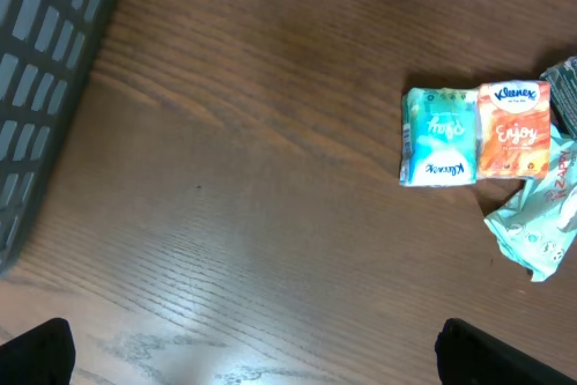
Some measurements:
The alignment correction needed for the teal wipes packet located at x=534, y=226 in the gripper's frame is 0.216 meters to the right and 0.064 meters down.
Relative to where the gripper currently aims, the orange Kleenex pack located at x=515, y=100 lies 0.199 meters to the right and 0.023 meters up.
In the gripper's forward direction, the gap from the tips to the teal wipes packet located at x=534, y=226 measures 0.178 meters.
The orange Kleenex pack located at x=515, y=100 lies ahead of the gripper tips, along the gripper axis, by 0.218 meters.
